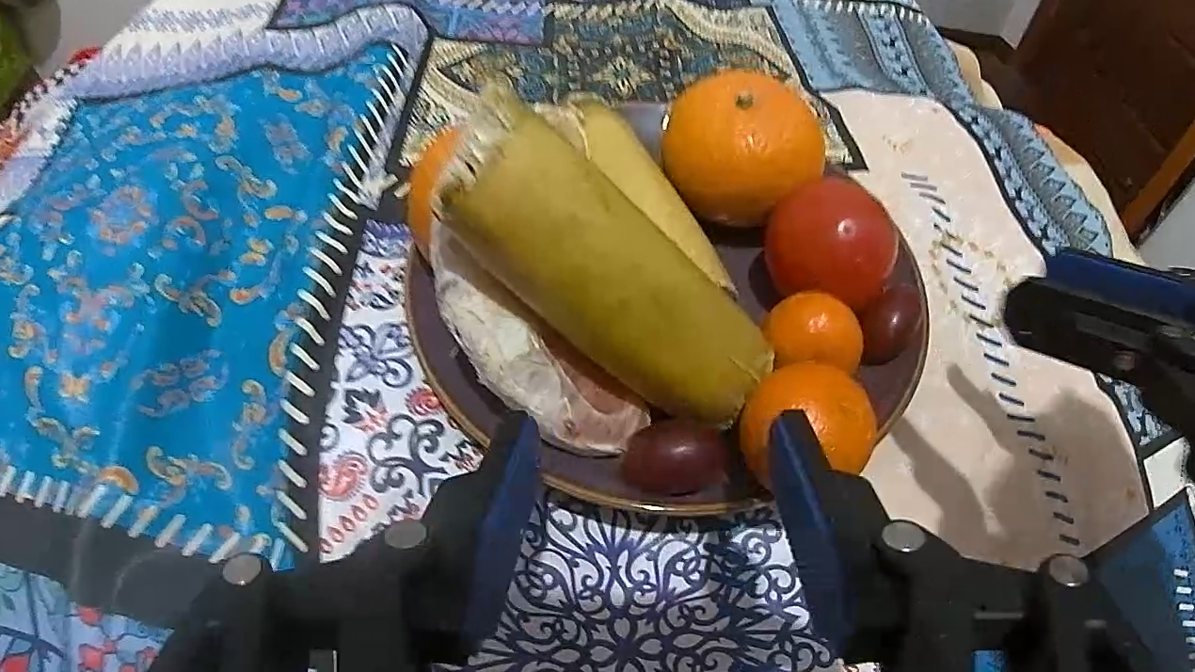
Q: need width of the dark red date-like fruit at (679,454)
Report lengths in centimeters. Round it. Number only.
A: 3
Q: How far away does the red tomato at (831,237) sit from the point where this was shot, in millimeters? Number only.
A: 188
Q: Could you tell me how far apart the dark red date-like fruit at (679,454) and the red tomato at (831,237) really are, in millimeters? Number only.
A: 88
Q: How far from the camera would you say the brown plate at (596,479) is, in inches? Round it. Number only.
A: 6
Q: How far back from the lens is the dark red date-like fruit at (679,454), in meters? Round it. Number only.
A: 0.15
